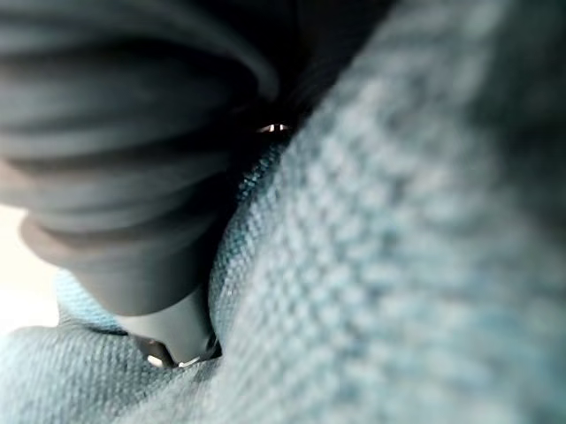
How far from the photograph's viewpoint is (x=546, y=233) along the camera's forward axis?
2.8cm

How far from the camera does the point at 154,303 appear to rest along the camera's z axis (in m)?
0.074

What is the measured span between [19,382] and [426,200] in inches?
4.74

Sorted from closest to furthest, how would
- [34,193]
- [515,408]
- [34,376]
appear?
[515,408] → [34,193] → [34,376]

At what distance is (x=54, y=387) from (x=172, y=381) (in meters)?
0.036

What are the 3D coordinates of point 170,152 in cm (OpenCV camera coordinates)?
(-2.2, -1.4, 5.5)

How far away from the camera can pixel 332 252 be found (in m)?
0.043

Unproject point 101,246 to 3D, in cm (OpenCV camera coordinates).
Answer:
(-4.1, 0.6, 6.3)

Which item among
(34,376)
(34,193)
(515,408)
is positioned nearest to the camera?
(515,408)

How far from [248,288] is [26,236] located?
61 millimetres

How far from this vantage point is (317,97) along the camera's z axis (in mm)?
55

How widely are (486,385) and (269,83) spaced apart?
63 mm

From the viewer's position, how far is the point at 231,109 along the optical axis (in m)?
0.062

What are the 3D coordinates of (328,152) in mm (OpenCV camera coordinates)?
(9, -12, 46)

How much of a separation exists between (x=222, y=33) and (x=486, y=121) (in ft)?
0.137

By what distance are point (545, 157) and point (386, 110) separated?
0.019 meters

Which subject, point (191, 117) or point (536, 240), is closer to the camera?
point (536, 240)

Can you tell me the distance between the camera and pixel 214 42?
0.046m

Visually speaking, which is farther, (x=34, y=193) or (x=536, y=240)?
(x=34, y=193)

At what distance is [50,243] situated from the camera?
0.065m

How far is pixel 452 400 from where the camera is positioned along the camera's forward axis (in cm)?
2.9

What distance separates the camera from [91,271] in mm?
67

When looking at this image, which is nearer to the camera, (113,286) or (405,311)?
(405,311)
